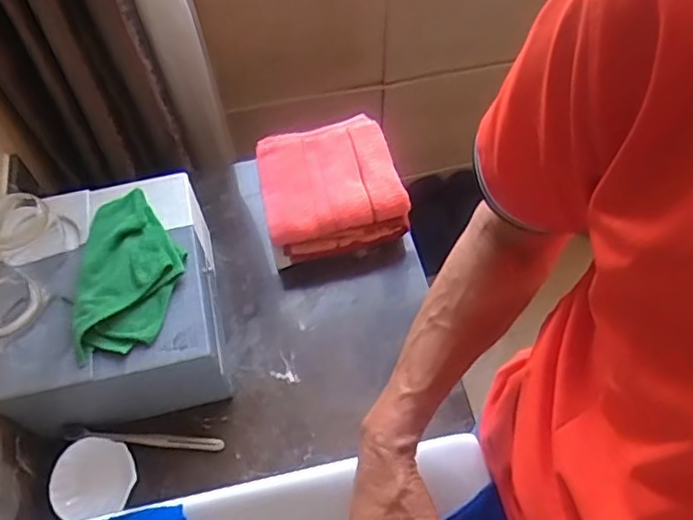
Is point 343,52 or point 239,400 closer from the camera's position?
point 239,400

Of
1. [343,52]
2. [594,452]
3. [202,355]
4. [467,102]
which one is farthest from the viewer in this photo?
[467,102]

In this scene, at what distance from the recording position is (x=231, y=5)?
93.1 cm

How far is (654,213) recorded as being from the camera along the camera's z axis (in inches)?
10.43

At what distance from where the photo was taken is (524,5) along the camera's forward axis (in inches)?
44.77

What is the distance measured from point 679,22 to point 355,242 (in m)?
0.595

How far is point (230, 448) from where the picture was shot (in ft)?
2.348

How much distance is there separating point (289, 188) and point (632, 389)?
55.7cm

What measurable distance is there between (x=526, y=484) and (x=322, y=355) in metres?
0.367

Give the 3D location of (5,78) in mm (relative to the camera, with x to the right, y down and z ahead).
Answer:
(-433, -231, 776)

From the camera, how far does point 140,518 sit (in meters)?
0.546

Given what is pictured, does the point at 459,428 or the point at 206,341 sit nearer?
the point at 206,341

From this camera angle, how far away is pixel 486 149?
394 mm

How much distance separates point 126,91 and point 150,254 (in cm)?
33.6

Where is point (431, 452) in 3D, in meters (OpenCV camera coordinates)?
(0.078, 0.176, 0.567)

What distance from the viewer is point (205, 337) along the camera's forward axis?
0.641 meters

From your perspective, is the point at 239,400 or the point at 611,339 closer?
the point at 611,339

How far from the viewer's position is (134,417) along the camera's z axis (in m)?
0.735

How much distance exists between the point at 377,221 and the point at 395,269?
8.7 centimetres

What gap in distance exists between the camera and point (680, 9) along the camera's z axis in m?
0.236

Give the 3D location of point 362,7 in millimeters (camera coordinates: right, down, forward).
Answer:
(26, -428, 1046)

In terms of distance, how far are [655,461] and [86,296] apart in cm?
54.6

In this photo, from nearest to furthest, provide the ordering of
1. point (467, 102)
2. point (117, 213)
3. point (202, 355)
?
point (202, 355) → point (117, 213) → point (467, 102)
